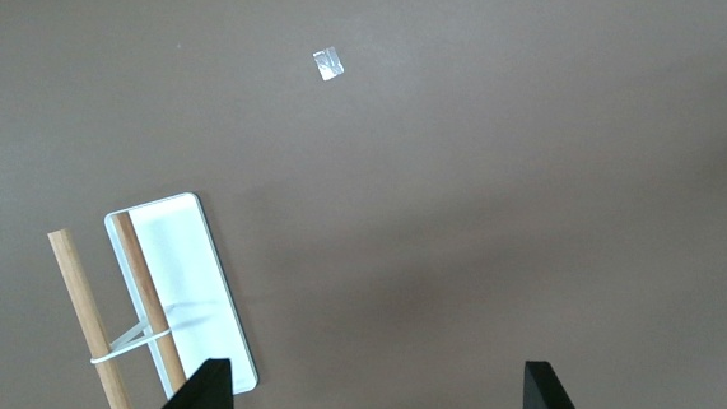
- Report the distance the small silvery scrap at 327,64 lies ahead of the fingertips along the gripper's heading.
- 14.9 inches.
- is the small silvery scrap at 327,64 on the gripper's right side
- Nope.
